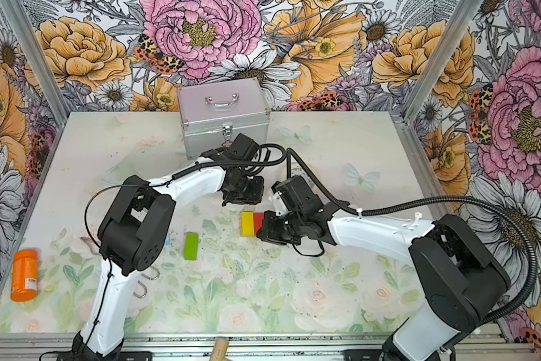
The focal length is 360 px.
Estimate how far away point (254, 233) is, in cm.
92.7
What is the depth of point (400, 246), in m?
0.531
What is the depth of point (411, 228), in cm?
53.2
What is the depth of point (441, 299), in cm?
48.3
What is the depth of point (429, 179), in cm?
111.5
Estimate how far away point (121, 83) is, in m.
1.167
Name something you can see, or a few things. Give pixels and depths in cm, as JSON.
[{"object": "green wood block", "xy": [192, 241], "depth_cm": 93.9}]
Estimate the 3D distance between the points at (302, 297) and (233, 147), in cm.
39.2
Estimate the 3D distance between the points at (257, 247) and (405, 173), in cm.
52.2
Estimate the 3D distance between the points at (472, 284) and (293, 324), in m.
0.441
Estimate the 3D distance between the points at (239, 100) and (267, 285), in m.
0.504
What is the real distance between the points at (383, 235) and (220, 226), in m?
0.488
